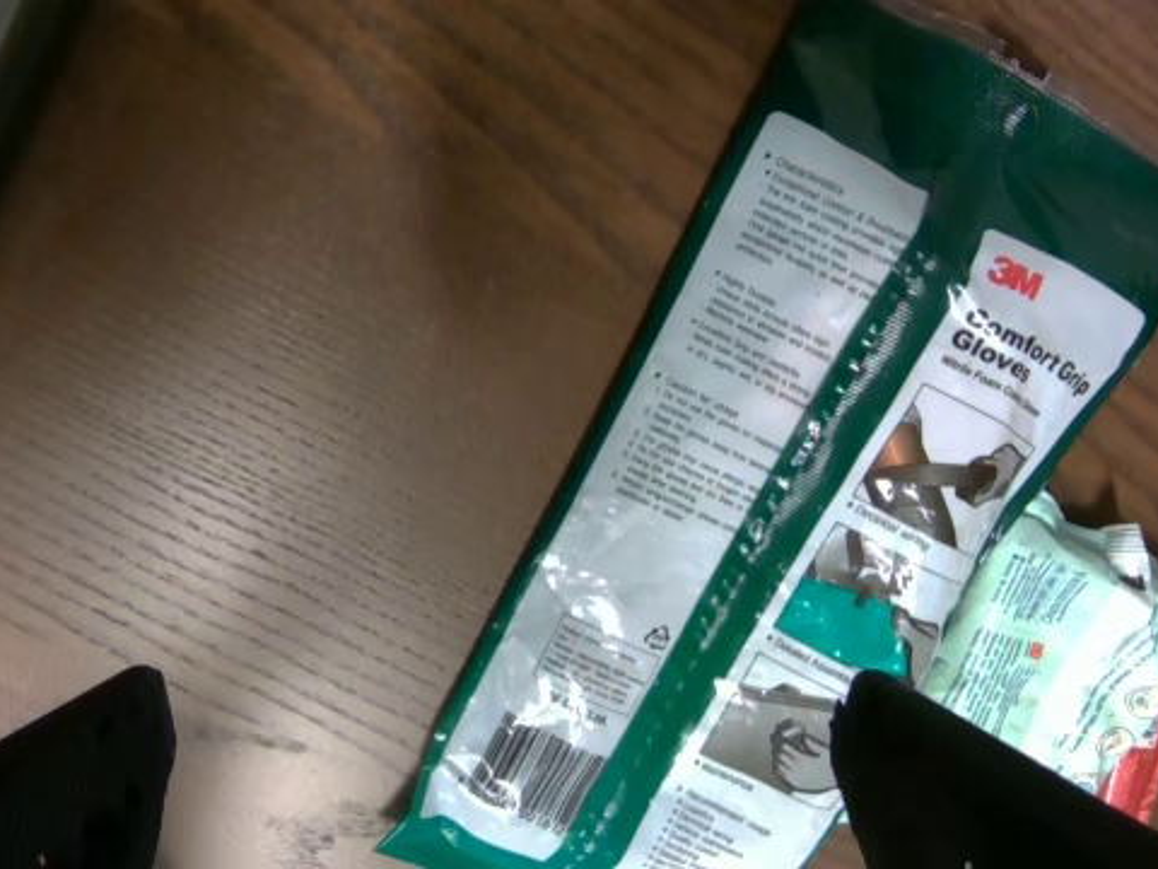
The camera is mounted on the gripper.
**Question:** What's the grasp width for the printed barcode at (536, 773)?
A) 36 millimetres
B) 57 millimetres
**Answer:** A) 36 millimetres

